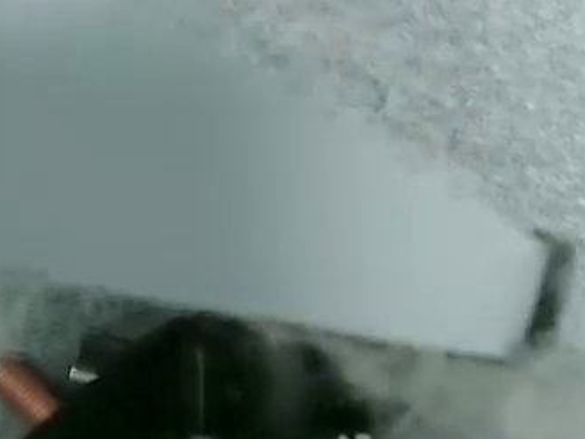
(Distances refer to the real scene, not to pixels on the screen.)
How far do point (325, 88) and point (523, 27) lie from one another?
0.376ft

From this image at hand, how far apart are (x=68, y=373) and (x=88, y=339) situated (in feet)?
0.045

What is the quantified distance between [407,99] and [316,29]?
4.9 centimetres

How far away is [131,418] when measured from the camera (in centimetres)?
10.0

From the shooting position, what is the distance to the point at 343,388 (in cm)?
11.9

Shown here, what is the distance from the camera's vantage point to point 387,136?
290mm

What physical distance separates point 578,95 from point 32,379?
24.4 centimetres

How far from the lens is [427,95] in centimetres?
31.0

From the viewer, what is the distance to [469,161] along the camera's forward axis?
29.1 cm

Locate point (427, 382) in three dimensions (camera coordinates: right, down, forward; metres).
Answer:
(0.018, 0.022, 0.109)

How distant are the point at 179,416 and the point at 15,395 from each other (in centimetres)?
10.6

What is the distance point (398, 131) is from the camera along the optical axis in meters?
0.293

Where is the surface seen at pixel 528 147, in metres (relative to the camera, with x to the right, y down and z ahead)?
(0.091, -0.028, 0.303)

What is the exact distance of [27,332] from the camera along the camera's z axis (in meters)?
0.212

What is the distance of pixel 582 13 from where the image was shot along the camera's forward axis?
0.376m

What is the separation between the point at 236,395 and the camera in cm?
12.0

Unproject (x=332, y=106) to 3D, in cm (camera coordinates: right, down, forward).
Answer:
(1.5, -4.2, 29.4)
